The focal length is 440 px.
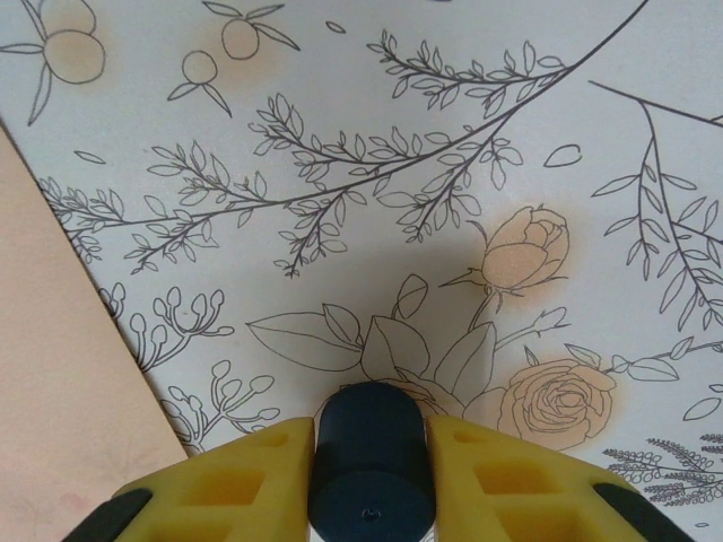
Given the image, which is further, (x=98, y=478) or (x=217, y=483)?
(x=98, y=478)

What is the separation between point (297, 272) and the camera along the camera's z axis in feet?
0.302

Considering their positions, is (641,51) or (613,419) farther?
(613,419)

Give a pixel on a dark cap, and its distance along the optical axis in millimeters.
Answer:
(369, 481), 79 millimeters

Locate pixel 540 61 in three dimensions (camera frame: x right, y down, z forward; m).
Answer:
(0.031, -0.037, 0.078)

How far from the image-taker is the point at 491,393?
101mm

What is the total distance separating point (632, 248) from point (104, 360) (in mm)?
116

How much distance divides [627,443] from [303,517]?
0.080 metres

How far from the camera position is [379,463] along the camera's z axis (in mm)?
80

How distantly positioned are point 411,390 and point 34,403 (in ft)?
0.292

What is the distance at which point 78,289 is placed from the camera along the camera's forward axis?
0.093m

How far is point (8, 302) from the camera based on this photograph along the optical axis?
0.094 metres

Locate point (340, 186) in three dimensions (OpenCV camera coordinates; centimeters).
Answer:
(-0.5, -1.6, 8.6)

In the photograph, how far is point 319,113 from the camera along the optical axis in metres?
0.081

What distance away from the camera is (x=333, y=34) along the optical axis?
7.7cm

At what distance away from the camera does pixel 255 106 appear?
81mm

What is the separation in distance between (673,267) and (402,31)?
72 mm
